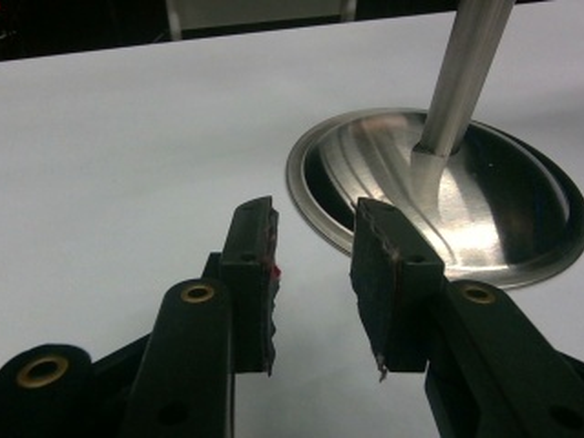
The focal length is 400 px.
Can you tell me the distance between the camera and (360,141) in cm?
22.5

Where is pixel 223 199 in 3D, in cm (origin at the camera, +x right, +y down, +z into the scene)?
(-3.4, -0.9, 19.4)

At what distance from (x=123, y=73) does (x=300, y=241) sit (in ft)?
0.721

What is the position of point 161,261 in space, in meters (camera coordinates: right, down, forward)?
(-0.054, 0.018, 0.162)

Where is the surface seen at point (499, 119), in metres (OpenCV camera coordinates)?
(0.135, -0.065, 0.263)

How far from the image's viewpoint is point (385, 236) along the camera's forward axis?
0.272 ft

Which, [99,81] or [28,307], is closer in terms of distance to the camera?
[28,307]

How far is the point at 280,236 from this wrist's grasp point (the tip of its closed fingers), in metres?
0.065

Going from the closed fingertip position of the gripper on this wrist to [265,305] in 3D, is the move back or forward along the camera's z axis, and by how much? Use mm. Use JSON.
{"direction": "back", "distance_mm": 35}

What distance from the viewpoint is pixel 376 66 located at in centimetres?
32.3

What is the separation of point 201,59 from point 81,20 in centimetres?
148.5

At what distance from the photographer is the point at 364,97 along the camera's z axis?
11.02 inches

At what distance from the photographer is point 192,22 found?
5.057ft

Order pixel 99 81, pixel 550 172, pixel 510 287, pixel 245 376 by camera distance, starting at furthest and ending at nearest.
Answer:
pixel 99 81, pixel 550 172, pixel 510 287, pixel 245 376

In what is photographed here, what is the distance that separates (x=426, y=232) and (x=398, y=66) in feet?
0.657

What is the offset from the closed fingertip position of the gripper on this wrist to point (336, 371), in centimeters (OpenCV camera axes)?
(0.9, 4.8, 1.9)

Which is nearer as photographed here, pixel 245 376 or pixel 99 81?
pixel 245 376

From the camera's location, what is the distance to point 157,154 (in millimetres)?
221

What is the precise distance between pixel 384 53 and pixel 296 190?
0.693ft

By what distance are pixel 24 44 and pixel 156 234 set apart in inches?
74.11

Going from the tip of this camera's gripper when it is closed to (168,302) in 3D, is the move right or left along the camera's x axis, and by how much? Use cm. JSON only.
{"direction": "left", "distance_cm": 2.7}

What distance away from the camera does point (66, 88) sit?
0.910ft

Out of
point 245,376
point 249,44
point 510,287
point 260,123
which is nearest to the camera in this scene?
point 245,376

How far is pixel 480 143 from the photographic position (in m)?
0.228

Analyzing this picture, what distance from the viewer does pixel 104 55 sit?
1.062 feet

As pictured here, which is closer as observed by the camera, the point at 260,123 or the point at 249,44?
the point at 260,123
